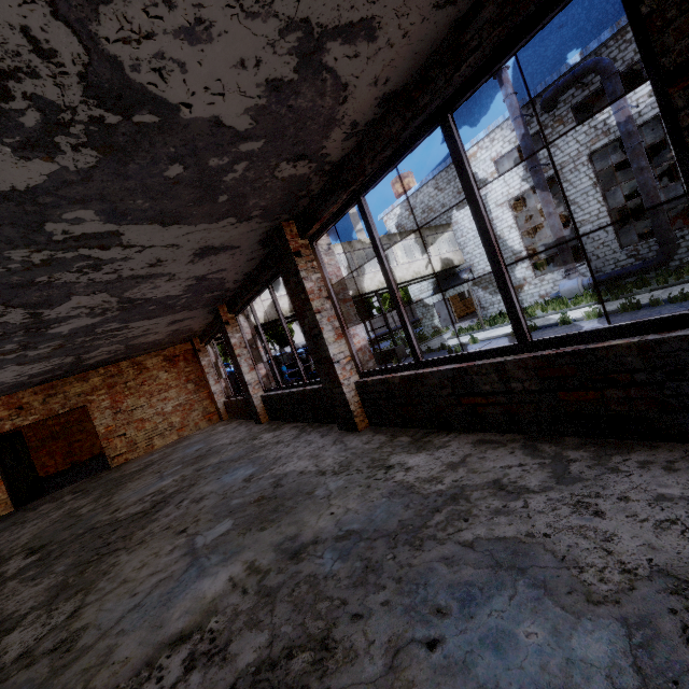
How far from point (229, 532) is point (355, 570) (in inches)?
66.9

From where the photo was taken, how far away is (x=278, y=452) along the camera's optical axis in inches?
216

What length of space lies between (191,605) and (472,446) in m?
2.55

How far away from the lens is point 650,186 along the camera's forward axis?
1522cm

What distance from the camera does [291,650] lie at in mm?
1721

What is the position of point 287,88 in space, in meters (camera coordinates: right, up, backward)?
(-0.41, 1.86, -2.50)

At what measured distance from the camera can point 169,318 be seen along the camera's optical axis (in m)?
8.12

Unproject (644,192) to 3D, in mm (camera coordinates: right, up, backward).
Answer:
(13422, 6819, -15422)

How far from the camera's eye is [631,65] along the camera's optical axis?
15430mm

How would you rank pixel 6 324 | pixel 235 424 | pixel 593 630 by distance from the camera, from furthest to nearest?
pixel 235 424, pixel 6 324, pixel 593 630

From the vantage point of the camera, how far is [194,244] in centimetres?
457

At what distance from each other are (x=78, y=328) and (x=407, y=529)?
22.4 ft

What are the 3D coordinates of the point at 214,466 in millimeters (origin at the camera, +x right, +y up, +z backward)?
(-2311, -2177, -6137)

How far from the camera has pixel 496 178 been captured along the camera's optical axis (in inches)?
845

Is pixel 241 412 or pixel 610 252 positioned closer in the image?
pixel 241 412

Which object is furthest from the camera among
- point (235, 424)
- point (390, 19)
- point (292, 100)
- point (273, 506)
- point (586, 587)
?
point (235, 424)

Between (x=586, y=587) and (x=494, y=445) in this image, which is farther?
(x=494, y=445)

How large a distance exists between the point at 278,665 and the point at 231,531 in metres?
1.82

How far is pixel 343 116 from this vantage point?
3057mm

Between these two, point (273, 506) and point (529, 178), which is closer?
point (273, 506)

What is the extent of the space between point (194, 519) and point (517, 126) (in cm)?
2290

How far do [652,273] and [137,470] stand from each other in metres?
21.6

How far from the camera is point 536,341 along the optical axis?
9.31 ft
